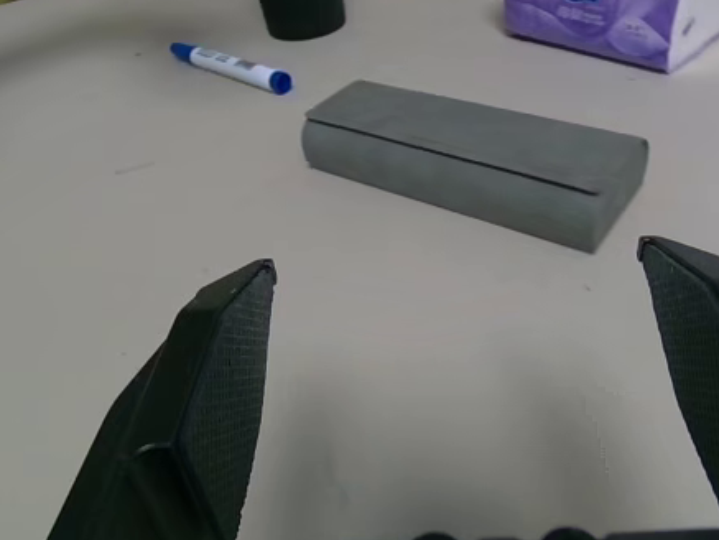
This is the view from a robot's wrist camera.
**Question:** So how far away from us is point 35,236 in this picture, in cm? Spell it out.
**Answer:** Thirty-three centimetres

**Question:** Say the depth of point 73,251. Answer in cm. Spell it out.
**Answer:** Thirty-one centimetres

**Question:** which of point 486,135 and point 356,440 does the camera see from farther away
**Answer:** Point 486,135

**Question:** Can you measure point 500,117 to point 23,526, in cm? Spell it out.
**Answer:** Twenty-four centimetres

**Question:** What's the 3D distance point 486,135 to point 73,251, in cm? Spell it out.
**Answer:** Twenty centimetres

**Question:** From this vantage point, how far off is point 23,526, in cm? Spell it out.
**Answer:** Twenty centimetres

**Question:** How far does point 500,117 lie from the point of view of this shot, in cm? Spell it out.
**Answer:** Twenty-nine centimetres

